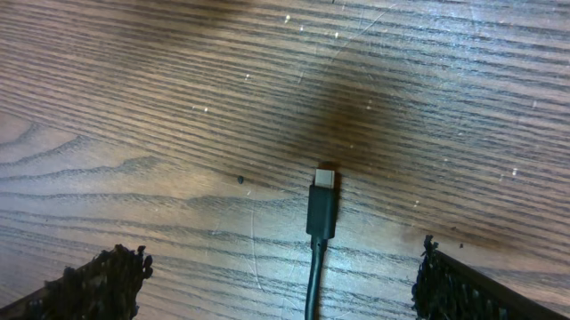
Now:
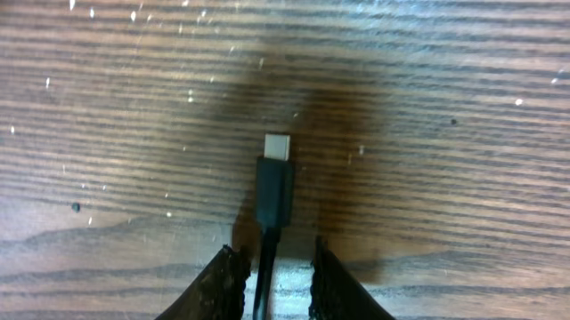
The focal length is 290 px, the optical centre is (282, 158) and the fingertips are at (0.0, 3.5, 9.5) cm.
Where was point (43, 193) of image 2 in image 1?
[214, 163]
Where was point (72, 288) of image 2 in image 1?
[216, 246]
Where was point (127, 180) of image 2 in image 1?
[292, 164]
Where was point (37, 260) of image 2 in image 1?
[193, 218]
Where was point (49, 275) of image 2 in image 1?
[199, 231]
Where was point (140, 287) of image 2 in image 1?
[274, 256]
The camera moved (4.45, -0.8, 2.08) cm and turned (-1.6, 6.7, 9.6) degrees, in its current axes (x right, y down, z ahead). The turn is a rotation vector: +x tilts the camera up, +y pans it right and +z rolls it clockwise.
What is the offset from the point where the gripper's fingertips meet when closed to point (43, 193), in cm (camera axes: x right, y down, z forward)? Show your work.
Match in image 1: (214, 163)
Lens distortion: small
Without the rotation = (214, 163) rotated by (1.6, -6.7, -9.6) degrees = (178, 170)
Shift in x = 178 − 43 = 135 px
Pixels from centre = 178 − 282 = -104 px
Depth = (focal length × move right − pixels from centre × move ahead) / shift = (290 × 4.45 − (-104) × 2.08) / 135 = (1290.5 − (-216.32)) / 135 = 1506.82 / 135 = 11.2 cm
Right of the camera ≈ -9.4 cm
Down from the camera ≈ 1.4 cm
Offset = (right, down, depth) − fingertips = (-9.4, 1.4, 11.2) − (0.0, 3.5, 9.5) = (-9.4, -2.1, 1.7) cm
Between the fingers? no
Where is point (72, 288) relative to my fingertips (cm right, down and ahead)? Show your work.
Match in image 1: (216, 246)
Lens distortion: small
Without the rotation = (216, 246) rotated by (1.6, -6.7, -9.6) degrees = (196, 253)
Shift in x = 196 − 72 = 124 px
Pixels from centre = 196 − 282 = -86 px
Depth = (focal length × move right − pixels from centre × move ahead) / shift = (290 × 4.45 − (-86) × 2.08) / 124 = (1290.5 − (-178.88)) / 124 = 1469.38 / 124 = 11.8 cm
Right of the camera = (x − centre x) × depth / focal length = (72 − 282) × 11.8 / 290 = -8.5 cm
Down from the camera = (y − centre y) × depth / focal length = (288 − 158) × 11.8 / 290 = 5.3 cm
Offset = (right, down, depth) − fingertips = (-8.5, 5.3, 11.8) − (0.0, 3.5, 9.5) = (-8.5, 1.8, 2.3) cm
Between the fingers? no
